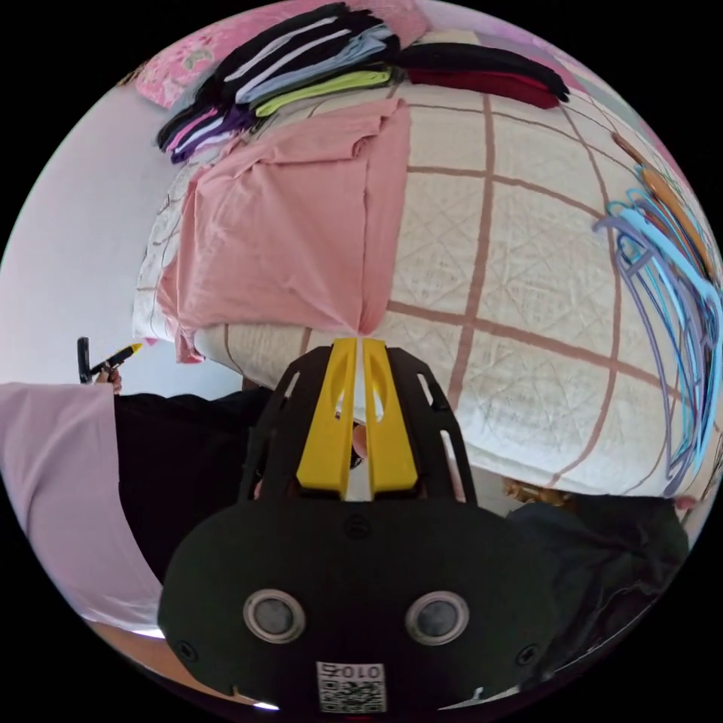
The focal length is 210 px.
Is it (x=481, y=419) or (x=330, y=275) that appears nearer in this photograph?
(x=481, y=419)

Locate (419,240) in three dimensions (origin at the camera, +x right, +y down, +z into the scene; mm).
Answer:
(62, -142, 201)

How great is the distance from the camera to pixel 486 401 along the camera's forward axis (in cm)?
17.7

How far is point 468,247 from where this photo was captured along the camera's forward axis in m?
0.180

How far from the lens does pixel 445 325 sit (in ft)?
0.642

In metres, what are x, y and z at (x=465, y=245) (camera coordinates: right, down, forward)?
(0.107, -0.129, 0.181)

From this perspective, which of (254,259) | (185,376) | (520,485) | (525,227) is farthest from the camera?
(185,376)

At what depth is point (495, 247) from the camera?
0.168m

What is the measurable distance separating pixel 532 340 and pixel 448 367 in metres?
0.090

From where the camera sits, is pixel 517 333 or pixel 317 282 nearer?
pixel 517 333

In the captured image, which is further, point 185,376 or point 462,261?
point 185,376

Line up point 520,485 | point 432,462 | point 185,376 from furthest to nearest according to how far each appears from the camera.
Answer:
point 185,376
point 520,485
point 432,462

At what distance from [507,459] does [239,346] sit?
41.3 cm

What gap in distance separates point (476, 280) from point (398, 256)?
3.44 inches

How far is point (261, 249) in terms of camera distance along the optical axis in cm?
27.2

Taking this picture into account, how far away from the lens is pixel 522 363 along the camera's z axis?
16.4 cm

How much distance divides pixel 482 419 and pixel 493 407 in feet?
0.053

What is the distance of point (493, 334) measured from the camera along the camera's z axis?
0.577 ft

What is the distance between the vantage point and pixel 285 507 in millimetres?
48

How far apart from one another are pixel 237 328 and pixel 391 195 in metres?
0.295

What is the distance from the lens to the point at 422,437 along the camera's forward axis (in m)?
0.072

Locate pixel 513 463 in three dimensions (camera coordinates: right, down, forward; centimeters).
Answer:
(18.5, 11.4, 20.4)

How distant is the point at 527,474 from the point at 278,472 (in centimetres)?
29.2
